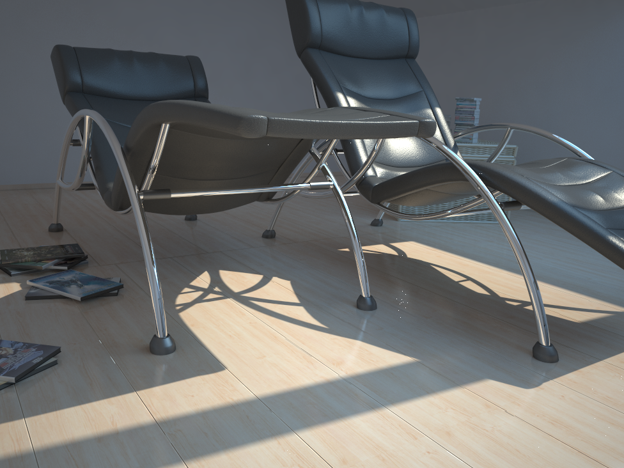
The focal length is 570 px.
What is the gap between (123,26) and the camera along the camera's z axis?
14.7ft

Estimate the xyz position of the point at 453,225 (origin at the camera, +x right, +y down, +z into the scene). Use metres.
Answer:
(0.90, -0.06, 3.61)

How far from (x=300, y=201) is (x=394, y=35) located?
163 centimetres

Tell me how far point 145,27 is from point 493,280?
139 inches

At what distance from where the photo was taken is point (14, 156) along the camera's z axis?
167 inches

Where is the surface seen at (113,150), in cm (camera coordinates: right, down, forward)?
(-65, -27, 187)

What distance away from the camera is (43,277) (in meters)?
2.19

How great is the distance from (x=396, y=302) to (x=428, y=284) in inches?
11.5

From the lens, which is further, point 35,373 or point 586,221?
point 586,221

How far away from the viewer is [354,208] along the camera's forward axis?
13.3ft

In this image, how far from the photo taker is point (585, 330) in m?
1.93

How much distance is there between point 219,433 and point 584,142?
3.47m

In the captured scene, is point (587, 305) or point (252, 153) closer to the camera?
point (252, 153)

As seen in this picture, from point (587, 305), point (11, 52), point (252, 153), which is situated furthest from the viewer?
point (11, 52)

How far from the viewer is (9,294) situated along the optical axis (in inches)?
81.8

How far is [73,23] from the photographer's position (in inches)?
168

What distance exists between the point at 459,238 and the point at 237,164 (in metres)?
1.63

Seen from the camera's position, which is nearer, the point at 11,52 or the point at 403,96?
the point at 403,96

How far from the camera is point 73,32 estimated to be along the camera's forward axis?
4291 mm

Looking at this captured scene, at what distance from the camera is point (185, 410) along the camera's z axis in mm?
1349

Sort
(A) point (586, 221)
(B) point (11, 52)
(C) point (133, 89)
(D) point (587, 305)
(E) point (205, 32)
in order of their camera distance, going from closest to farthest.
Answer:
(A) point (586, 221)
(D) point (587, 305)
(C) point (133, 89)
(B) point (11, 52)
(E) point (205, 32)

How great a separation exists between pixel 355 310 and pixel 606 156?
2574mm

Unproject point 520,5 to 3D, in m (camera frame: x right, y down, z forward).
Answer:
(1.54, -1.68, 4.15)
